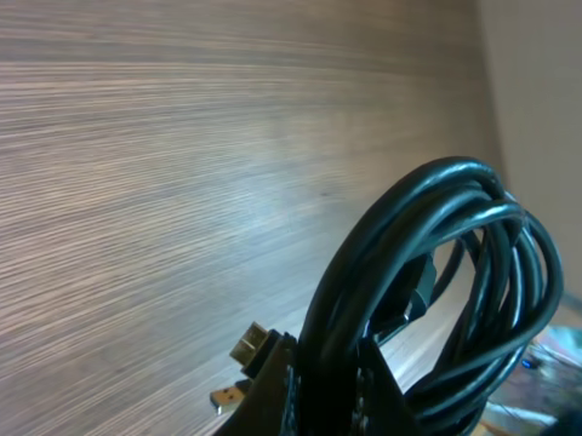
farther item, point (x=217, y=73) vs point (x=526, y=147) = point (x=526, y=147)
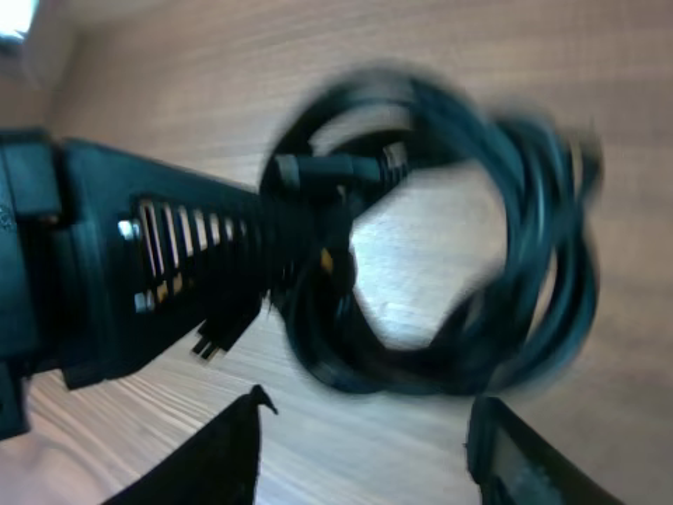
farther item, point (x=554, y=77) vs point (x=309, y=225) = point (x=554, y=77)
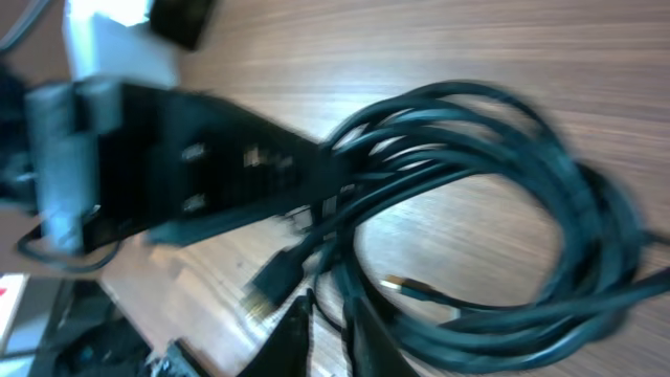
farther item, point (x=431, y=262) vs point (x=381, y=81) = point (x=381, y=81)
